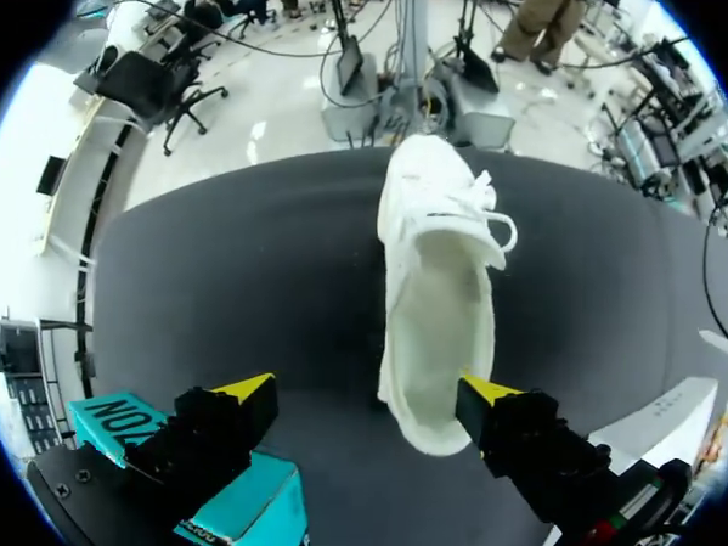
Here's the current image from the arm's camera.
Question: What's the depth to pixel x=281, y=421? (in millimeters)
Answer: 257 mm

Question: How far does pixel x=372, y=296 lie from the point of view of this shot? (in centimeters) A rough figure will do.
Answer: 27 cm

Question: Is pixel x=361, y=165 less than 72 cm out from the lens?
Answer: Yes

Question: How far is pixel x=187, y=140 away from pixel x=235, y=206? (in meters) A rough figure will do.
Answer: 1.82 m

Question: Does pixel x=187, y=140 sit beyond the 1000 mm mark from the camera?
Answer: Yes

